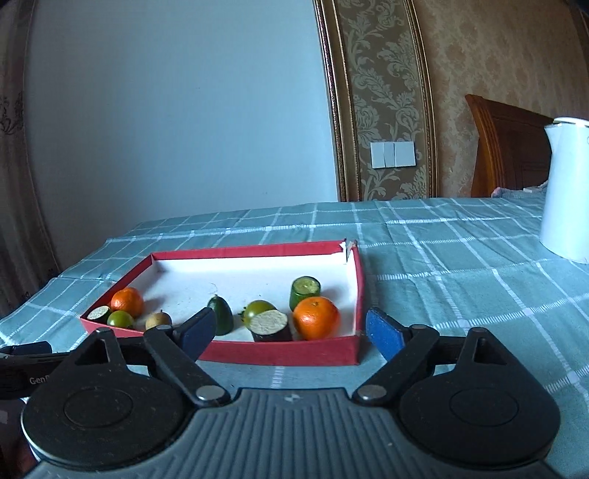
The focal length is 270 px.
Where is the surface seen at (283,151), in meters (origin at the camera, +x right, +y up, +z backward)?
(-0.027, 0.319, -0.891)

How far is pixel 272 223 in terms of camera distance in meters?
0.591

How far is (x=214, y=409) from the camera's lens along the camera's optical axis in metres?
0.049

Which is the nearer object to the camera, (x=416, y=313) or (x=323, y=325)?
(x=323, y=325)

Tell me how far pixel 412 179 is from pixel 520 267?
2.234 feet

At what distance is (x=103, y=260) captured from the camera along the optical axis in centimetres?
50.9

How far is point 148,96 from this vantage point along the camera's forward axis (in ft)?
2.541

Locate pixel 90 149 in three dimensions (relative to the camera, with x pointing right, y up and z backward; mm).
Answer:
(-771, 368, -799)

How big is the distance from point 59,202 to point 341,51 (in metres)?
1.219

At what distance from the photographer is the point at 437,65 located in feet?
2.660

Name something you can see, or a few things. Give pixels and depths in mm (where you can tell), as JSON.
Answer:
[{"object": "white jug", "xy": [567, 191]}, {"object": "green cloth", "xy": [442, 258], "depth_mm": 357}]

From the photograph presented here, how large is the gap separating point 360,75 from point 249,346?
2.913 ft

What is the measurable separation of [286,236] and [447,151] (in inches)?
33.60

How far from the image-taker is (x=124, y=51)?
69.5 centimetres

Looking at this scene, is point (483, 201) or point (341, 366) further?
point (483, 201)

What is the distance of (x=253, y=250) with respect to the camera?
1.290 feet

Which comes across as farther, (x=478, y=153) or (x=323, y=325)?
(x=478, y=153)

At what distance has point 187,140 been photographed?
33.33 inches
